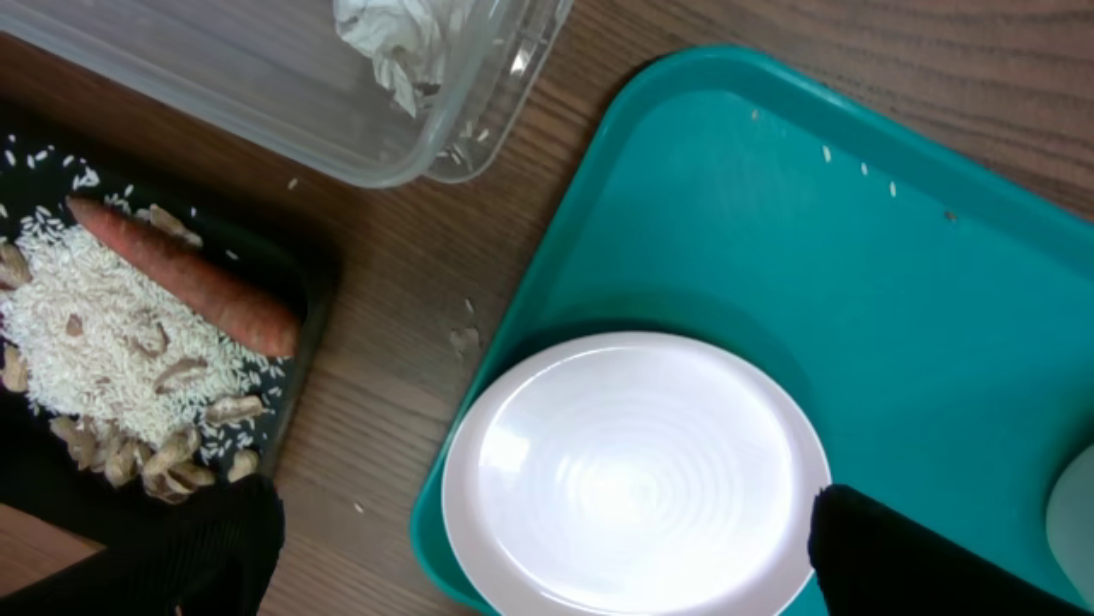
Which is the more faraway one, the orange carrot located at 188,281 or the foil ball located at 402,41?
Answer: the orange carrot
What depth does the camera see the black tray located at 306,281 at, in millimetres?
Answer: approximately 255 millimetres
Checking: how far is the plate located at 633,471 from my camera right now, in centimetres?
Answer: approximately 28.6 centimetres
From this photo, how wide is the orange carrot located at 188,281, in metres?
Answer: approximately 0.022 metres
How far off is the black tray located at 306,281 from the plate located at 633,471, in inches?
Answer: approximately 7.3 inches
